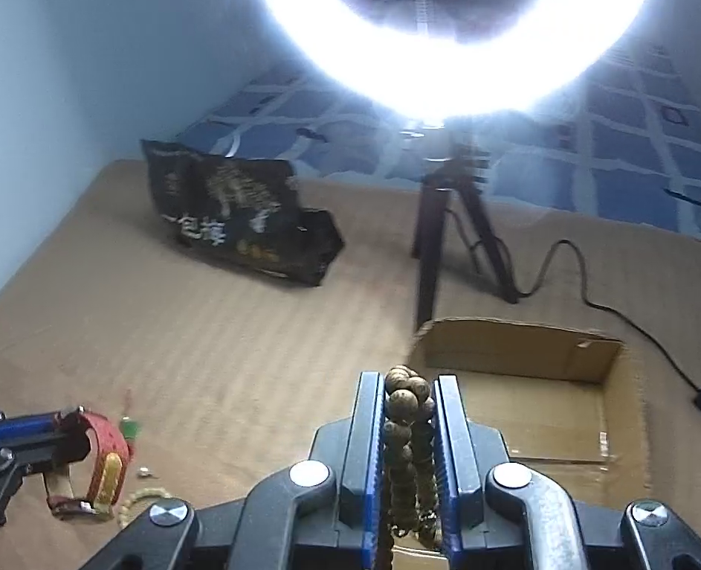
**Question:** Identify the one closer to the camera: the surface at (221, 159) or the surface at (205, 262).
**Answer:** Closer: the surface at (221, 159)

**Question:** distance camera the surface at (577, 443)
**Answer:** That's 316 millimetres.

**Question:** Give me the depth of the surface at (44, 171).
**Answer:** It's 598 millimetres away.

